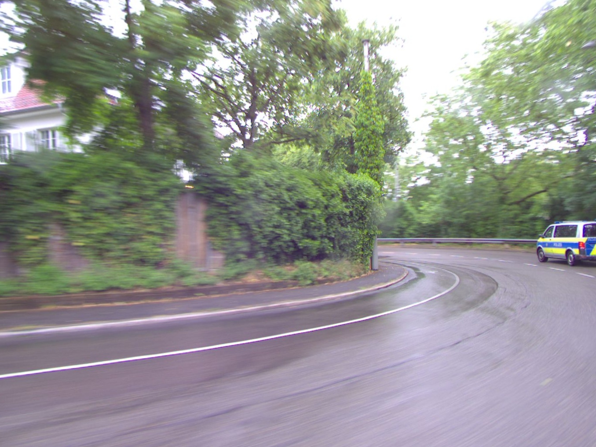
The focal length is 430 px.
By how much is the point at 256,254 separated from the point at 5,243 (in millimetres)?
6040

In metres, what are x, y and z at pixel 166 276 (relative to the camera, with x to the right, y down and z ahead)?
(-2.88, 1.10, 9.21)

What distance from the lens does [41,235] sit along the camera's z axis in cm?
827

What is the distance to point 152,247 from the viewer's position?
9290mm

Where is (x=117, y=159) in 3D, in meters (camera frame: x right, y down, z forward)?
(-3.83, -1.29, 8.83)

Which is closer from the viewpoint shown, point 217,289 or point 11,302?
point 11,302

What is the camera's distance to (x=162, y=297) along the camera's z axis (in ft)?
29.4

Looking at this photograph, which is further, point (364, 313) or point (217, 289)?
point (364, 313)

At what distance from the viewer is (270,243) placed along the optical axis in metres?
12.6

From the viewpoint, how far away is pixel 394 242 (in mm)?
44975

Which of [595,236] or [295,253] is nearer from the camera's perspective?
[295,253]

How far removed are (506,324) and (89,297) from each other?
25.1 feet

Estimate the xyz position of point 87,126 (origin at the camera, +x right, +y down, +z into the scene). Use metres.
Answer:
(-5.53, -2.46, 10.87)

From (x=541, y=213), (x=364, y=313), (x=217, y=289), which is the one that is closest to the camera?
(x=217, y=289)

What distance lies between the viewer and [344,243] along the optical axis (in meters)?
16.7

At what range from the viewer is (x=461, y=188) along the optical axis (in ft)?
136

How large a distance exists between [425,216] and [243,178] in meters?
41.2

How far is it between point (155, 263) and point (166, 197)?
1464 mm

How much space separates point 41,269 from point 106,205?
5.63ft

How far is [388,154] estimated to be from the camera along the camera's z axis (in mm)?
22958

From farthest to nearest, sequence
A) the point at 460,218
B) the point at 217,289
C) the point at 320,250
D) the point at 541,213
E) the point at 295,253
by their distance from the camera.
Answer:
the point at 460,218, the point at 541,213, the point at 320,250, the point at 295,253, the point at 217,289

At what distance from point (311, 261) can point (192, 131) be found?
5.77 meters

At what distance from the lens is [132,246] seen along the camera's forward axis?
29.8 feet
